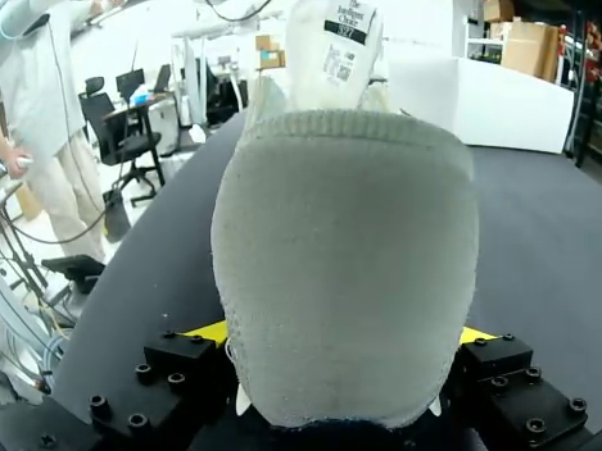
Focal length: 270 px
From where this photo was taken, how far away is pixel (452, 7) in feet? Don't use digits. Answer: Ten feet.
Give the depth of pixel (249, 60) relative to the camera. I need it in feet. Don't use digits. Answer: Twelve feet.
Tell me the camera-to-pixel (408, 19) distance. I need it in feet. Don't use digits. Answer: Ten feet.
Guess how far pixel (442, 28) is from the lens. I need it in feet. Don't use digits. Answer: Ten feet.
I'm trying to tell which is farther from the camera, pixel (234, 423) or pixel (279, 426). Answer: Pixel (234, 423).
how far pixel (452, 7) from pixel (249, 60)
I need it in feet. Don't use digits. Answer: Twelve feet.
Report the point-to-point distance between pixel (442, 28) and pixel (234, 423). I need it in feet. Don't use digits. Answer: Seventeen feet.
